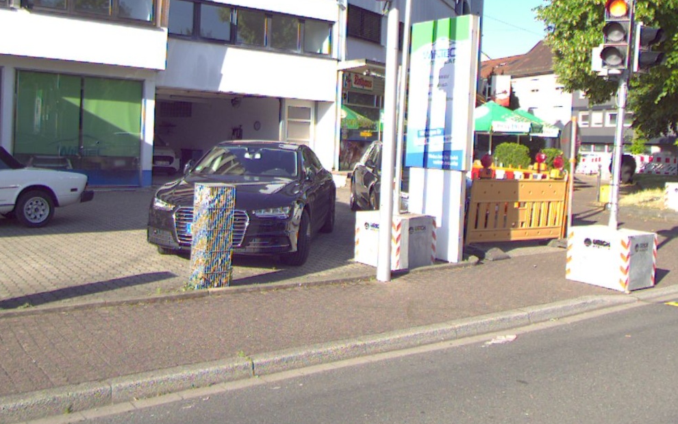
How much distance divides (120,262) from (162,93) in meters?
17.3

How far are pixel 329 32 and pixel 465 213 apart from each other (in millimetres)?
12604

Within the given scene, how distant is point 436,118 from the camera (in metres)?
8.90

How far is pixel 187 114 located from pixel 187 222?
19.3 meters

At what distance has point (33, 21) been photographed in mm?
14826

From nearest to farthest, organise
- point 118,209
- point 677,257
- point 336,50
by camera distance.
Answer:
point 677,257 → point 118,209 → point 336,50

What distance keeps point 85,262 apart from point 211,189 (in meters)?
2.03

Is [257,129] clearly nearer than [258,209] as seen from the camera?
No

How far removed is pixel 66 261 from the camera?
7446 millimetres

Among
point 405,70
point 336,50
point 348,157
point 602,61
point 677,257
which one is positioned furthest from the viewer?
point 348,157

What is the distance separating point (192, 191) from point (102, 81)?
38.8 ft

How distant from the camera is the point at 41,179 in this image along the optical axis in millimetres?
10130

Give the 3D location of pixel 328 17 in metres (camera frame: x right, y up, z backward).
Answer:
(-0.36, 5.94, -21.15)

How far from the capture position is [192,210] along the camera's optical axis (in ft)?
21.1

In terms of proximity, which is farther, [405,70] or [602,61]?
[405,70]

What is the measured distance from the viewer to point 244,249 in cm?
761

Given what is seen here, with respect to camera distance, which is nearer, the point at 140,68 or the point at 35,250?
the point at 35,250

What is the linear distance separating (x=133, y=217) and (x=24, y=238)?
261 cm

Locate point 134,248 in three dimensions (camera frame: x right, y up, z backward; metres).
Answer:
(-2.56, -0.45, -8.25)

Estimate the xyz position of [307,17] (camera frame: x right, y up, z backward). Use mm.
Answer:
(-1059, 6145, -21784)

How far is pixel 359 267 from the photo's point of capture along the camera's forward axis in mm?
8064

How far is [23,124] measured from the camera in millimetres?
15772

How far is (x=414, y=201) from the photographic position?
9.28 metres
